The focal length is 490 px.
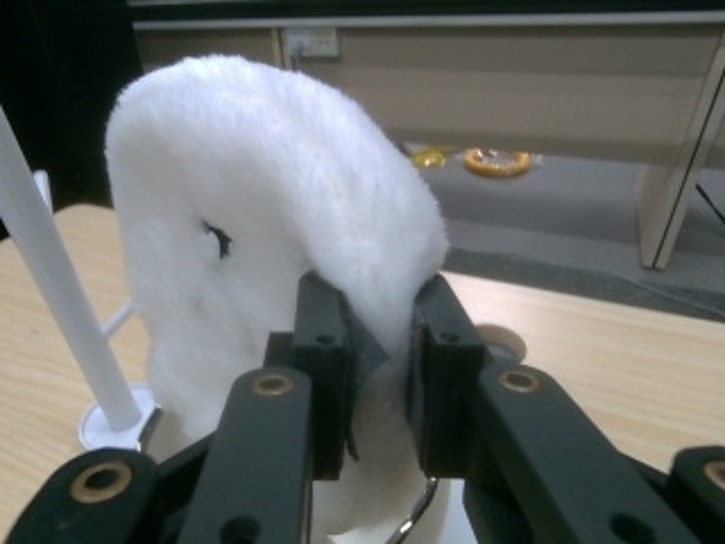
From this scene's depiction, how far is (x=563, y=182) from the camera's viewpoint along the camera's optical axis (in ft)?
6.446

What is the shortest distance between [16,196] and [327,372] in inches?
8.27

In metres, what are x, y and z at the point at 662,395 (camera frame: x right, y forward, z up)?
(0.192, 0.331, -0.079)

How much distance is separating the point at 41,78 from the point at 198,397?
112.2cm

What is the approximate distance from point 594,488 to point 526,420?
0.012 m

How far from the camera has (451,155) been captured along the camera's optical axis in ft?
7.258

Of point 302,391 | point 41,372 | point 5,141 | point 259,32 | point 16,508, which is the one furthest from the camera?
point 259,32

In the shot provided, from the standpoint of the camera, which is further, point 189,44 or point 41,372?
point 189,44

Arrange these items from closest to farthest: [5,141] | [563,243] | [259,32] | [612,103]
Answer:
[5,141], [612,103], [259,32], [563,243]

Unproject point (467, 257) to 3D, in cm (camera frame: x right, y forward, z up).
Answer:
(32.5, 157.3, 4.6)

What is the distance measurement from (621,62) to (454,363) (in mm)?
1380

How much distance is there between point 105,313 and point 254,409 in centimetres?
41.2

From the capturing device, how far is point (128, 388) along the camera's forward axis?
0.965 ft

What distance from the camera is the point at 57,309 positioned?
0.805 feet

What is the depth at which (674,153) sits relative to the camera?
1288 mm

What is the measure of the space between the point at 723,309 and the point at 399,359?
1.542 meters

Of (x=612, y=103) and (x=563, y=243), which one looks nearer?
(x=612, y=103)

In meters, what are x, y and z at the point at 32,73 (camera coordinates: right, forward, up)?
(-0.695, 0.979, 0.419)

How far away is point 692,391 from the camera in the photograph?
334mm

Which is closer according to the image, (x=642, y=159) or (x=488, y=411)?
(x=488, y=411)

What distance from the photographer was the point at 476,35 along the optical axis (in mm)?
1284

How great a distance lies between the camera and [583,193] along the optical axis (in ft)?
6.161

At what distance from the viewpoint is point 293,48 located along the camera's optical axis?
1.468 meters
